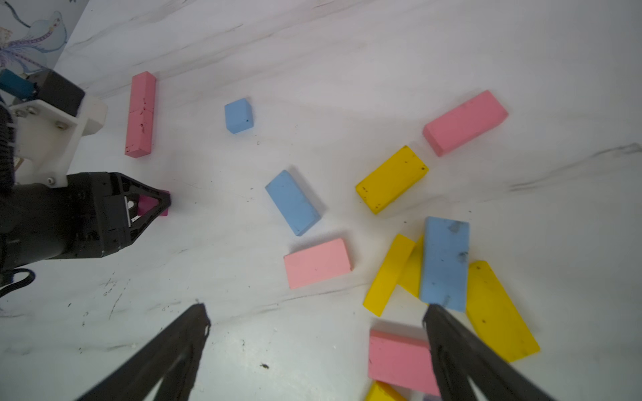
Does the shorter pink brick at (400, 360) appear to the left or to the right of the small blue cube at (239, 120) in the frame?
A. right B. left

A

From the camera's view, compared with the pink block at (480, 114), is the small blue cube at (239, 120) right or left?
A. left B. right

A

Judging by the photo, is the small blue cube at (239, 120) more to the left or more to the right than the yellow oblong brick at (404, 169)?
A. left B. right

A

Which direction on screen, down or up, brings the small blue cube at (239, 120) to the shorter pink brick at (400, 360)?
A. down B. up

A

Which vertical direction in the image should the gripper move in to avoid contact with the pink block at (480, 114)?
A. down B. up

A

